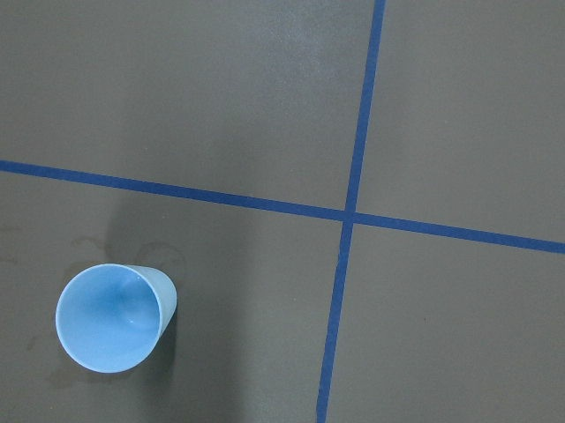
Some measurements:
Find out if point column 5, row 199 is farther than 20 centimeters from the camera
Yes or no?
yes
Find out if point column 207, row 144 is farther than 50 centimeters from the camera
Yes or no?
no
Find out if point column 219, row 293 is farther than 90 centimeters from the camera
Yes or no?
no
